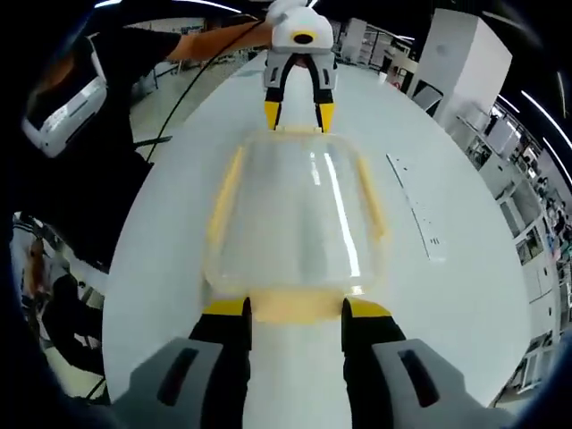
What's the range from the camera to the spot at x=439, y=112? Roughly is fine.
Somewhere near 1781 millimetres.
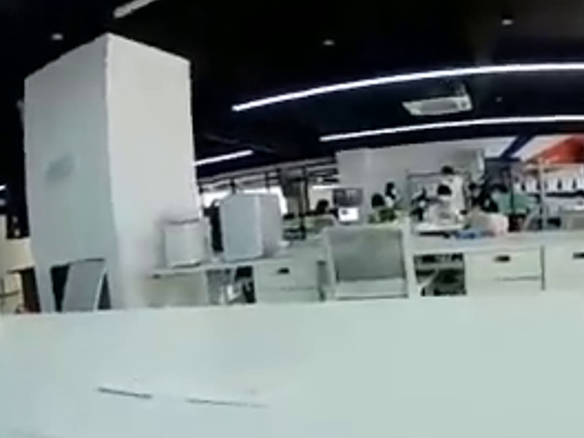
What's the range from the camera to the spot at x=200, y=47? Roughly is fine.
Somewhere near 4049 millimetres.
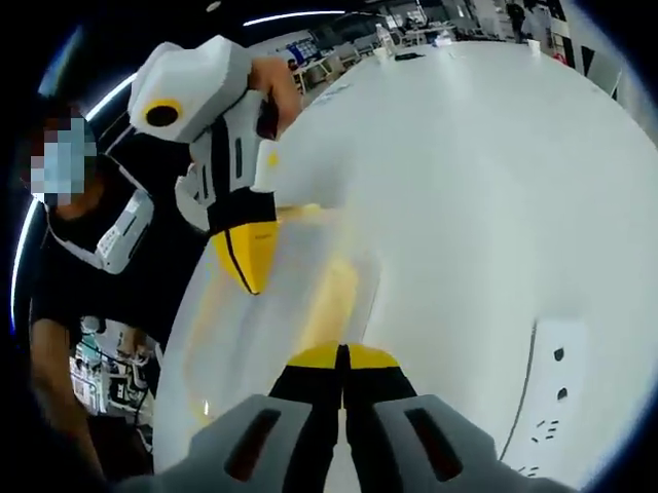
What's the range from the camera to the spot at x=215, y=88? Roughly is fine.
Somewhere near 79 millimetres.
